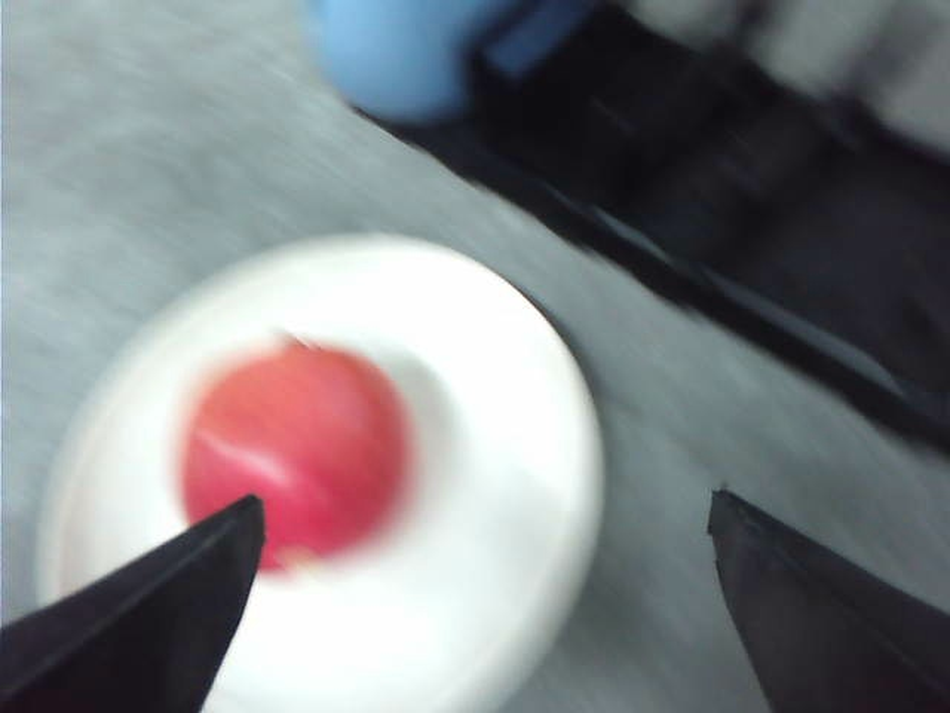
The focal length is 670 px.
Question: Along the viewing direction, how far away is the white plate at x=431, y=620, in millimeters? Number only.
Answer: 228

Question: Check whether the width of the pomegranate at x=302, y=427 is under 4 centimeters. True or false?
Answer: false

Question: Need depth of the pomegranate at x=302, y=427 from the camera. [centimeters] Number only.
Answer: 19.1

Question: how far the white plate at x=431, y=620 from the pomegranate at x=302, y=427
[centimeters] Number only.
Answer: 8.6

